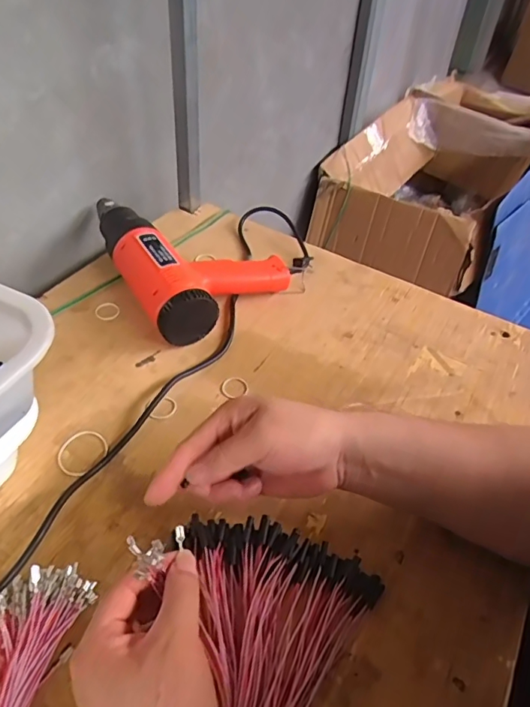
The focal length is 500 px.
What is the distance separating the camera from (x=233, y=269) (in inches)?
24.81

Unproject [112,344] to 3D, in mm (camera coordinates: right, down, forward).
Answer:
(-177, -11, 582)

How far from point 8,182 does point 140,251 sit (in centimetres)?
18.8

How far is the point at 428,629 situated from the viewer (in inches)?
15.19

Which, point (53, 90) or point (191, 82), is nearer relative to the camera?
point (53, 90)

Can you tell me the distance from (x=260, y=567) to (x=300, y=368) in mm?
230

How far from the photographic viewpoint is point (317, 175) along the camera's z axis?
1497 mm

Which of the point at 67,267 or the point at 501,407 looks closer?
the point at 501,407

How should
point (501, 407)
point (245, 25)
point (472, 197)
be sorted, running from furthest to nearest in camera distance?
point (472, 197)
point (245, 25)
point (501, 407)

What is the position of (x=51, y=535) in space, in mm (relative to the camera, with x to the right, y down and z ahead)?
(-177, 151, 415)

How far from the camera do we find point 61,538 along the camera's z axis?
0.412 meters

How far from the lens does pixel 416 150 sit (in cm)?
187.0

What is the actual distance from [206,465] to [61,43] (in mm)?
538

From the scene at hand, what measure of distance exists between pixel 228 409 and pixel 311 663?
19.2 cm

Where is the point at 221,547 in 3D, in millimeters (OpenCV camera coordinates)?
(-35, 156, 404)

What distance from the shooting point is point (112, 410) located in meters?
0.509

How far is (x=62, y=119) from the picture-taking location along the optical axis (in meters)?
0.642

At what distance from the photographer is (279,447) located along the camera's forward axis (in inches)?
14.23

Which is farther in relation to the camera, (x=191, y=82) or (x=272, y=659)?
(x=191, y=82)

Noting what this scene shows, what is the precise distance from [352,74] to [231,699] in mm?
1728

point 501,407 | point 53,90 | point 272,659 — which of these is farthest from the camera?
point 53,90

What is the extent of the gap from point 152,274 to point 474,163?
1656mm

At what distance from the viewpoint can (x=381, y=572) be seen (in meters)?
0.417
